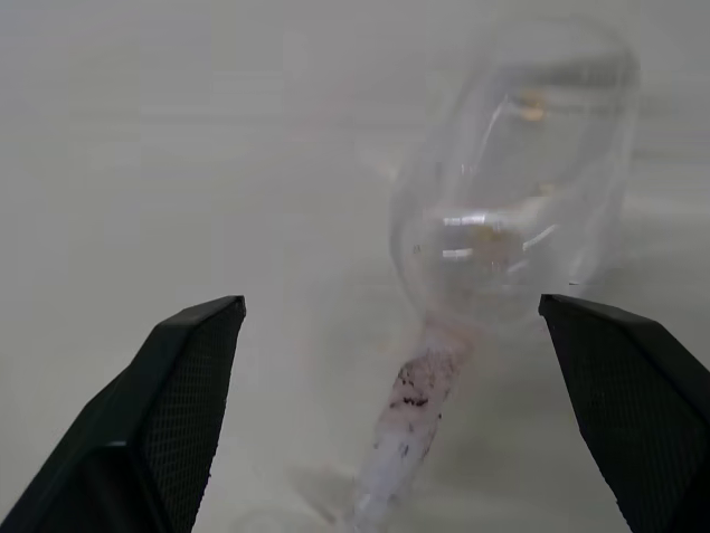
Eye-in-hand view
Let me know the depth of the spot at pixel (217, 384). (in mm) 82 mm.
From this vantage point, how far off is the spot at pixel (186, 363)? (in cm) 6.8 cm.
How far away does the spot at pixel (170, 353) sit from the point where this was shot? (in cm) 6.7 cm.
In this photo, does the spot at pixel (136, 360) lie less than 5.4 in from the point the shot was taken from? Yes.
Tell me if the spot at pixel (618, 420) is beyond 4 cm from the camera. Yes.
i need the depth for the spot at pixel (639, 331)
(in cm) 7.4 cm.
